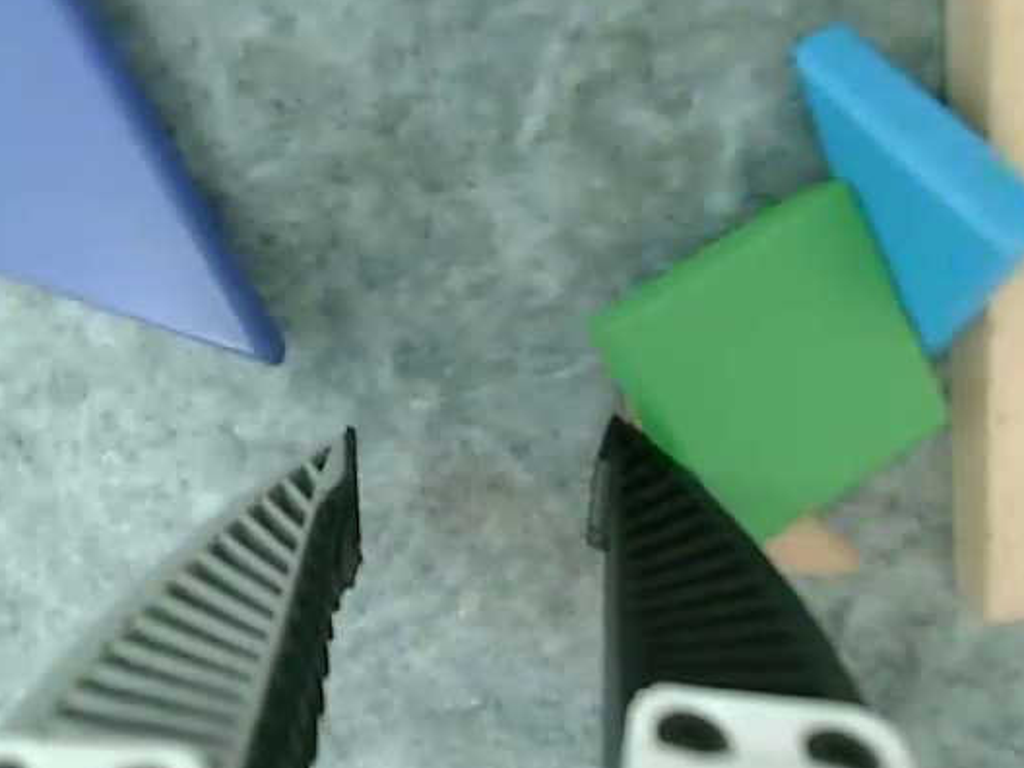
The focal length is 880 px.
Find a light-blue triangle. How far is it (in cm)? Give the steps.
Position in the image: (922, 202)
Endpoints: (813, 117), (1000, 284)
Span in the image = √((1000 - 813)² + (284 - 117)²) = 251 px
True span ≈ 2.6 cm
Distance = focal length · true span / span in the image = 880 · 2.6 / 251 = 9.1 cm
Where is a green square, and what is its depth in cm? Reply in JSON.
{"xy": [770, 357], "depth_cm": 9.8}
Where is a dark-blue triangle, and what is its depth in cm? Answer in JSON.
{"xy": [51, 154], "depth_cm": 9.2}
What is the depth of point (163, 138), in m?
0.095
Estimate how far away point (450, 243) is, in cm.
10.5
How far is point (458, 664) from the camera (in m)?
0.132
